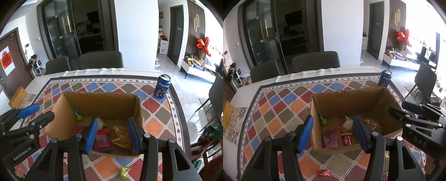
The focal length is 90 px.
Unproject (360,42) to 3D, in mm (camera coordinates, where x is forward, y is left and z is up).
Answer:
(1214, -411, 767)

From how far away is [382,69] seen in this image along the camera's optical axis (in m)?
2.113

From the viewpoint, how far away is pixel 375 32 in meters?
2.393

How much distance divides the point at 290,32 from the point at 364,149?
3740mm

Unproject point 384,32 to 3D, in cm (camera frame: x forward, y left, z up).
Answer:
(182.0, -141.3, 169.3)

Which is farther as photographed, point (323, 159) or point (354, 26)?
point (354, 26)

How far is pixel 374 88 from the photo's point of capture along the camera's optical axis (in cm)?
24.9

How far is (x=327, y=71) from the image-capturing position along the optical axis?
0.616 metres

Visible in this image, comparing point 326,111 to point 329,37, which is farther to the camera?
point 329,37

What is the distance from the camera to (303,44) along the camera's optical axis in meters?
2.719

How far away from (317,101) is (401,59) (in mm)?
2617

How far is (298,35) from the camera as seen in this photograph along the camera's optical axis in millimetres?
2480

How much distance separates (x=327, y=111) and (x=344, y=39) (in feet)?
4.013

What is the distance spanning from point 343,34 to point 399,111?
51.40 inches

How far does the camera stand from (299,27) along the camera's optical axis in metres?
2.467

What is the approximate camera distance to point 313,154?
23.7cm

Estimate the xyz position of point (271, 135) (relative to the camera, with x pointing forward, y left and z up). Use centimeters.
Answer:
(27.1, 26.8, -19.0)

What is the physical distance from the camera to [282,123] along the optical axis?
0.319 meters

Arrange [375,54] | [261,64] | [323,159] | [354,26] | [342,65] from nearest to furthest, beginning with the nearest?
[323,159], [261,64], [354,26], [342,65], [375,54]

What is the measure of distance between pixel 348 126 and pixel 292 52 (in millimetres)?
3375

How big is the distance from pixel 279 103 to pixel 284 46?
3.201 meters

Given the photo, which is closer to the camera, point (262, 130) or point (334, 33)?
point (262, 130)

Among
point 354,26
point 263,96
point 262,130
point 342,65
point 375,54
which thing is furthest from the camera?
point 375,54
